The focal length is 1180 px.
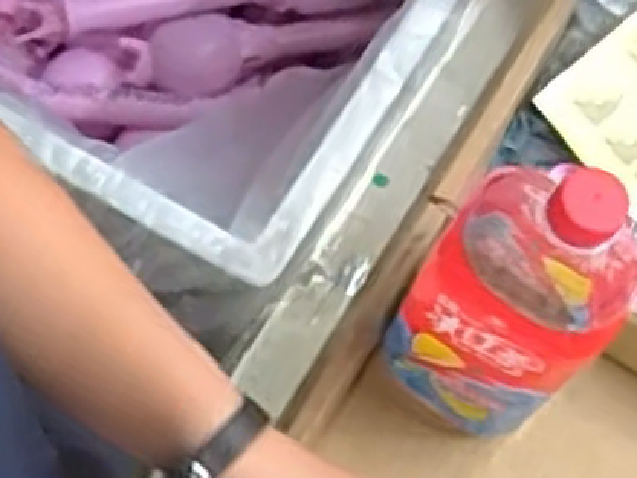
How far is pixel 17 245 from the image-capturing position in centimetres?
44.1

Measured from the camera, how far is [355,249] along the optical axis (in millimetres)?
726

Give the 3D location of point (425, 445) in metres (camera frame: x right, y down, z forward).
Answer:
(0.061, 0.118, 0.671)

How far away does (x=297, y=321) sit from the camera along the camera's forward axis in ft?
2.303

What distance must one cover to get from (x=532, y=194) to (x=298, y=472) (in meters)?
0.208

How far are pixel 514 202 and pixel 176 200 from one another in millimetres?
205

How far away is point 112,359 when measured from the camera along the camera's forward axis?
1.456 feet

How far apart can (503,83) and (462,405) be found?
0.646 feet

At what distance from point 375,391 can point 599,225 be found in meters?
0.225

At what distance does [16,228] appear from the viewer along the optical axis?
442mm

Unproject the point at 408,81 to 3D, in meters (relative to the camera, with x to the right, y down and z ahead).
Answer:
(0.054, -0.095, 0.733)

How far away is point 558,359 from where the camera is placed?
540 millimetres

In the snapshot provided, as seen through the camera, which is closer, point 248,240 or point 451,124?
point 248,240

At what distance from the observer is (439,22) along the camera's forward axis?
75.2 centimetres

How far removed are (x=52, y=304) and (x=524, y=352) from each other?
22.2 centimetres

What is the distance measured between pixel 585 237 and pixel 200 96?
0.610 metres

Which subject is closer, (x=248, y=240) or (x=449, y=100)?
(x=248, y=240)

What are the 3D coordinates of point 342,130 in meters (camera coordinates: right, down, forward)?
(0.014, -0.064, 0.716)

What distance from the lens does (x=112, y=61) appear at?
1062mm

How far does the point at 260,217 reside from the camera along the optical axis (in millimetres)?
685
